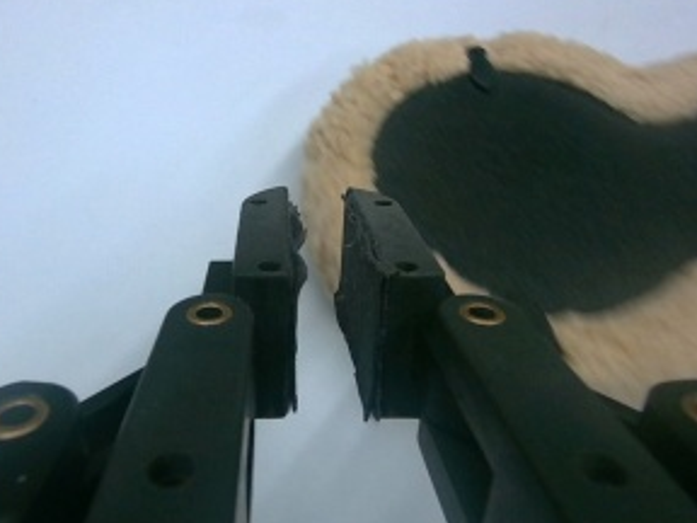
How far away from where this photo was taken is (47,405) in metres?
0.056

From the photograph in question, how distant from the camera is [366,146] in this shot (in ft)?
0.600

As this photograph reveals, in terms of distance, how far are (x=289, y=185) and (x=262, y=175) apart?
0.035 ft

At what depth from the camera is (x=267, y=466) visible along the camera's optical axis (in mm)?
132

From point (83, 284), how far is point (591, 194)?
0.165m

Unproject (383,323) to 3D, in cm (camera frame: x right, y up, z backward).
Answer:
(0.5, -0.9, -8.0)

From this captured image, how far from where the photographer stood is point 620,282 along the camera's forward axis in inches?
6.43

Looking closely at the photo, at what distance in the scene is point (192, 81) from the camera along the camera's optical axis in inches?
8.15

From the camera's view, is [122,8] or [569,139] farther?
[122,8]

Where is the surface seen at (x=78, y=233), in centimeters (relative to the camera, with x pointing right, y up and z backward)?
(-8.8, 0.9, -16.1)

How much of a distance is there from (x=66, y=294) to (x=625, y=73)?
216 millimetres

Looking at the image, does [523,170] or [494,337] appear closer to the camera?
[494,337]

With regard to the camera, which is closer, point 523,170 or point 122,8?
point 523,170

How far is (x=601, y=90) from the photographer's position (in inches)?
8.14

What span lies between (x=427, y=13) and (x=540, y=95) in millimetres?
78

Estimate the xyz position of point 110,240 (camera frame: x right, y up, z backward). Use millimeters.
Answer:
(-77, 7, -161)

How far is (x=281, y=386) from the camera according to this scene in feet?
0.264

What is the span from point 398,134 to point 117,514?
6.42 inches

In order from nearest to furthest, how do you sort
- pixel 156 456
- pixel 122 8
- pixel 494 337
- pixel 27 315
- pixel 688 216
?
pixel 156 456 < pixel 494 337 < pixel 27 315 < pixel 688 216 < pixel 122 8

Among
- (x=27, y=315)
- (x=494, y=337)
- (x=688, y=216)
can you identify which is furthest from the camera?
(x=688, y=216)

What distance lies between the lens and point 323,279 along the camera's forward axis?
0.530ft

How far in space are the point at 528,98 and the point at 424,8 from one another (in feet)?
0.270

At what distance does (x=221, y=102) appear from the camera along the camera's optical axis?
0.662 feet
